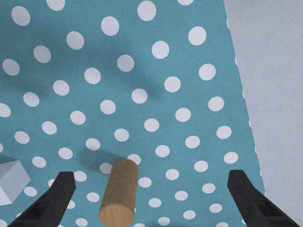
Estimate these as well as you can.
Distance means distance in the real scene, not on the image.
* **distance between the point at column 295, row 214 and the point at column 46, row 171:** 162.1 centimetres.
* **shallower of the block at column 2, row 183 and the point at column 196, row 32:** The point at column 196, row 32.
* **nearer item, the cylinder at column 120, row 196 vs the point at column 46, row 171:** The cylinder at column 120, row 196.
* **range to the point at column 147, row 62:** 20.2 centimetres.
* **camera range to the point at column 215, row 10:** 18.3 centimetres.
